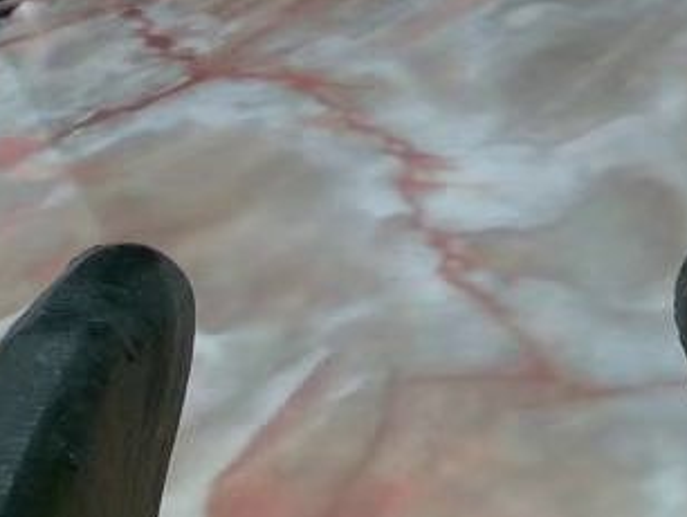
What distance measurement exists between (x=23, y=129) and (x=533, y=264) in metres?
0.348

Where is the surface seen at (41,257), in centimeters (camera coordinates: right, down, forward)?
(-12.2, 0.0, 37.4)

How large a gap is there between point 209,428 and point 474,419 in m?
0.076

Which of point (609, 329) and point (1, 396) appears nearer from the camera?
point (1, 396)

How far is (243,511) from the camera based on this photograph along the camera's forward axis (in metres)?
0.228

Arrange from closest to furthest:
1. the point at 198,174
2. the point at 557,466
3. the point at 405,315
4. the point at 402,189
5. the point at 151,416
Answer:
the point at 151,416 → the point at 557,466 → the point at 405,315 → the point at 402,189 → the point at 198,174

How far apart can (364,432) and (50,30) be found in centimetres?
53.9

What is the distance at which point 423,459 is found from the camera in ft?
0.734

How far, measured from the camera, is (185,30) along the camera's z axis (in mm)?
576

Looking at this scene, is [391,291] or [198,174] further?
[198,174]

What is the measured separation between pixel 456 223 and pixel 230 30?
0.295 m

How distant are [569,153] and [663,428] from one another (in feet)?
0.433

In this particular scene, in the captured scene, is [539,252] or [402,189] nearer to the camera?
[539,252]

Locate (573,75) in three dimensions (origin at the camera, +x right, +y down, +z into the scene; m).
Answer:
(0.093, -0.073, 0.363)

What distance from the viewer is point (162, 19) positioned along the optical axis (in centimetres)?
61.2

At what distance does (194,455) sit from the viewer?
0.250 metres

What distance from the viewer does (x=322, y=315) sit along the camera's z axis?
28.5cm

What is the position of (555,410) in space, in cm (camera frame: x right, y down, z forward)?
(5.2, 3.8, 22.4)

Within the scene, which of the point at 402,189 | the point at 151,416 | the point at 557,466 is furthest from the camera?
the point at 402,189

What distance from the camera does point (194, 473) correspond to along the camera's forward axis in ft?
0.802

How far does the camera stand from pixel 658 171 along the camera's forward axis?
11.45 inches

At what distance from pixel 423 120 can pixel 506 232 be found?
0.319ft

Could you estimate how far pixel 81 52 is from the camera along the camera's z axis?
0.604 m
